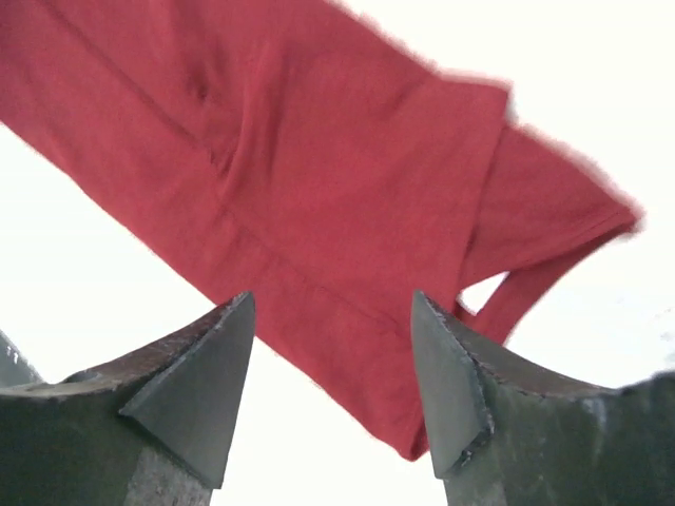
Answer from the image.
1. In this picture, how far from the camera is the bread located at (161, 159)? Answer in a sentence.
I can't tell, because I don't see any bread.
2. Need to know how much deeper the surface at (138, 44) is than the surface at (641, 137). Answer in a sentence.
My estimate is 0.086 m.
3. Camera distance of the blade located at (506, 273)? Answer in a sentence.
I can't tell, because I don't see any blade.
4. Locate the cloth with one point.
(316, 180)
